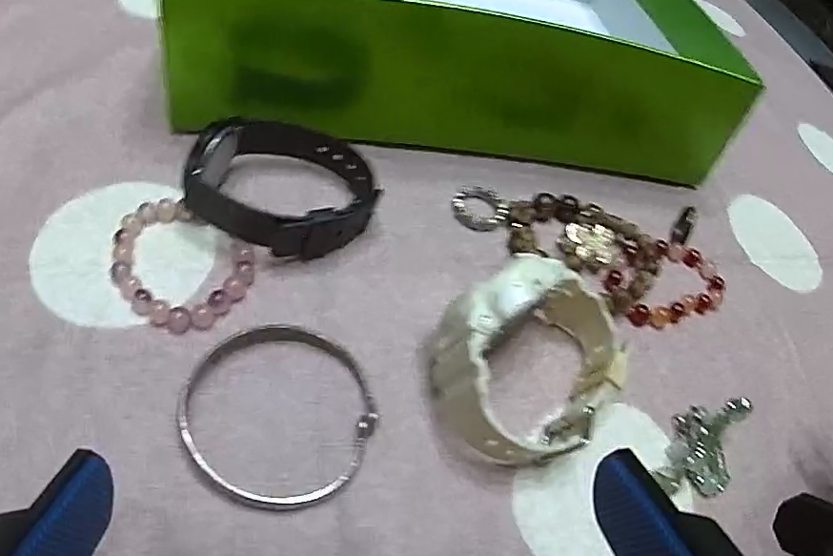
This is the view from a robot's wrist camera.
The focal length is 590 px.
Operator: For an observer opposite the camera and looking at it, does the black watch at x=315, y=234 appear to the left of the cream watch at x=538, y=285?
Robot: no
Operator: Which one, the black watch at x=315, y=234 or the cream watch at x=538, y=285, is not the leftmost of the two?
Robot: the cream watch
